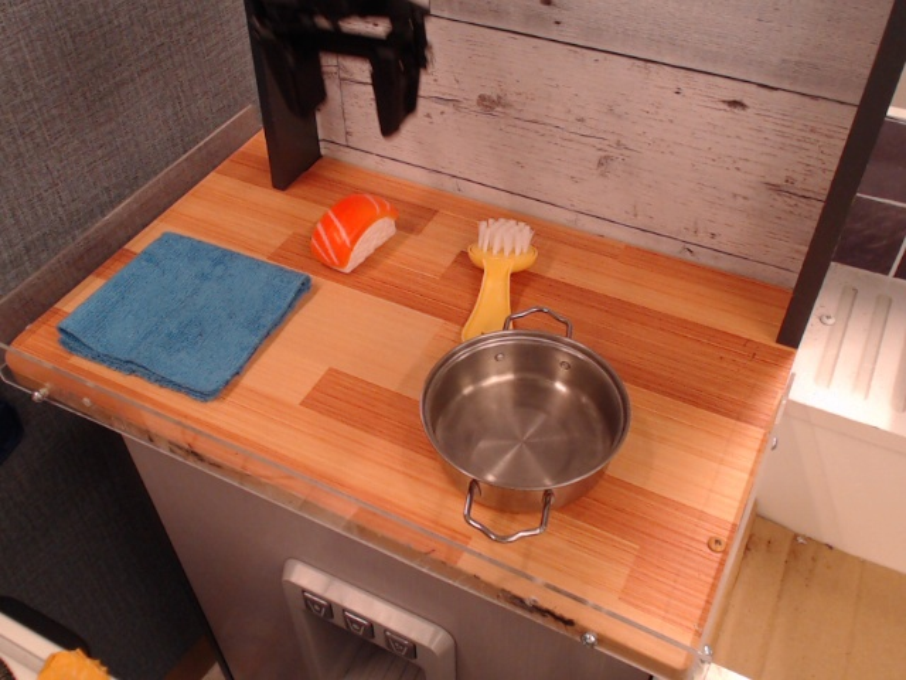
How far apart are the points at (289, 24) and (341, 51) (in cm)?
3.5
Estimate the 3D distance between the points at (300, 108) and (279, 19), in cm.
4.9
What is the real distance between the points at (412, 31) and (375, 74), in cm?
2.8
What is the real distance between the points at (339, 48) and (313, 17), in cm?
2.3
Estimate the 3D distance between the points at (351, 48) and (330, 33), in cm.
1.6
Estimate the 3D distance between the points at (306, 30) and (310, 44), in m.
0.007
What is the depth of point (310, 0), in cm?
41.8
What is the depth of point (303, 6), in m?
0.42
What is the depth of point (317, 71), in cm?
47.8
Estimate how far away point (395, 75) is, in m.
0.42
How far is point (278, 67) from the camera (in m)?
0.45
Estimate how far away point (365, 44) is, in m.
0.43
